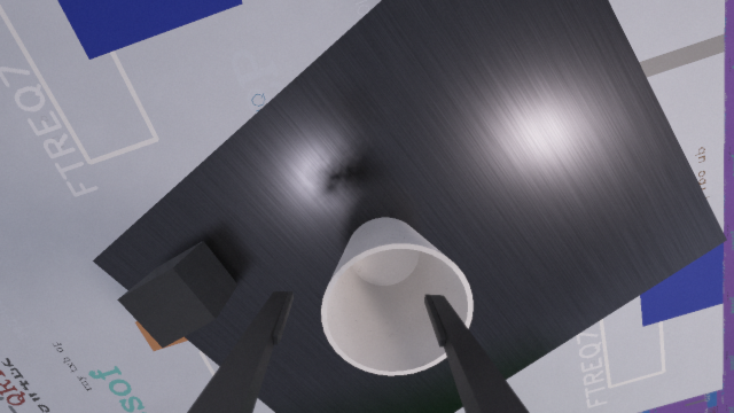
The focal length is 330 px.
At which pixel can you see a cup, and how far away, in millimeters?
[390,298], 255 millimeters

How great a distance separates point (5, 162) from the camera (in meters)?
0.232

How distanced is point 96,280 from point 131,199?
0.079 metres

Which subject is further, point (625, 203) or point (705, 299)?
point (705, 299)

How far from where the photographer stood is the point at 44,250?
253 millimetres

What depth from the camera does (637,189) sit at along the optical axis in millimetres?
259

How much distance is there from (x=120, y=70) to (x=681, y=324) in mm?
501

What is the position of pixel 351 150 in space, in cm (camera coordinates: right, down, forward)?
(-1.1, -4.1, 24.0)

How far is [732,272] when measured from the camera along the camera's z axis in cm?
132.7

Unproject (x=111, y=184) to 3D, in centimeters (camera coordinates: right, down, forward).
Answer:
(-18.8, -1.6, 24.0)

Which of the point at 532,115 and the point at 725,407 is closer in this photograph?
the point at 532,115

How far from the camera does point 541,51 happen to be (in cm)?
22.6

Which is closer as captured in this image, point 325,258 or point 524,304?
point 325,258

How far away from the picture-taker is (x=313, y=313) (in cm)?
27.9

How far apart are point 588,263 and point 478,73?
18.5 cm

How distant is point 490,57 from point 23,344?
0.438 metres

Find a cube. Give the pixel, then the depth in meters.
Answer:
(180,295), 0.218 meters

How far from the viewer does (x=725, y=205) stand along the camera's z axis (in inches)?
48.82

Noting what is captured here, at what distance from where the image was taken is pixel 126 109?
0.741 ft
